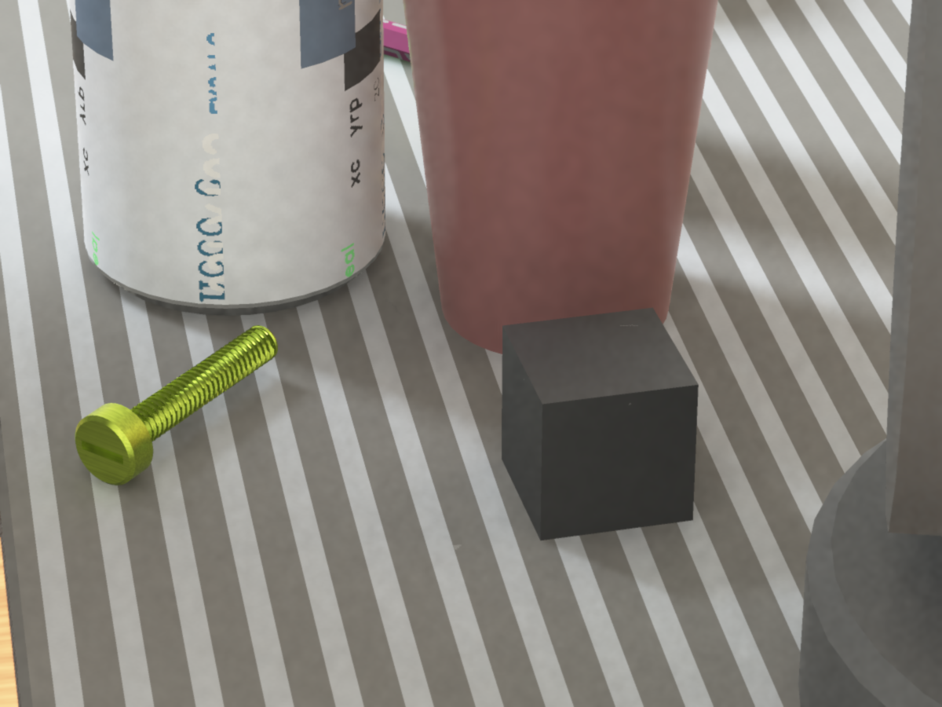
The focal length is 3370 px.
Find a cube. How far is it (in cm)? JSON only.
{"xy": [598, 423], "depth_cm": 63.5}
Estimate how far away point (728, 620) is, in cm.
62.2
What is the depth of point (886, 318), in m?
0.720
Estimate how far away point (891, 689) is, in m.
0.547
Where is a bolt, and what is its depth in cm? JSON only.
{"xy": [133, 431], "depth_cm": 65.5}
